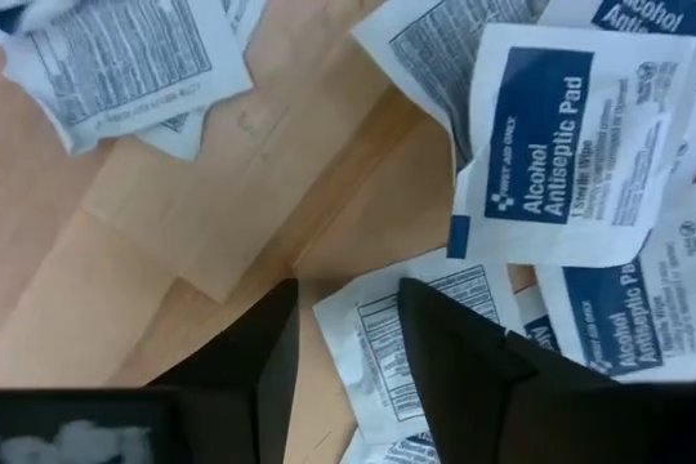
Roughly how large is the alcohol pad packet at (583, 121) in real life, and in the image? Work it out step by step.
Actual size ≈ 5.1 cm
Edge pixels: (565, 264), (596, 32)
Apparent size = √((596 - 565)² + (264 - 32)²) = 234 px
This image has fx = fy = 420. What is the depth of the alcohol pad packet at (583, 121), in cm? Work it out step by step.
Distance = focal length × actual size / apparent size = 420 × 5.1 / 234 = 9.2 cm
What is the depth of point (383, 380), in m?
0.12
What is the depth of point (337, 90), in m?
0.10
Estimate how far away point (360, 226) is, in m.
0.11
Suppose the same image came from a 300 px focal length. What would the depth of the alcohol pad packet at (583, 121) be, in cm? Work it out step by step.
Distance = focal length × actual size / apparent size = 300 × 5.1 / 234 = 6.5 cm
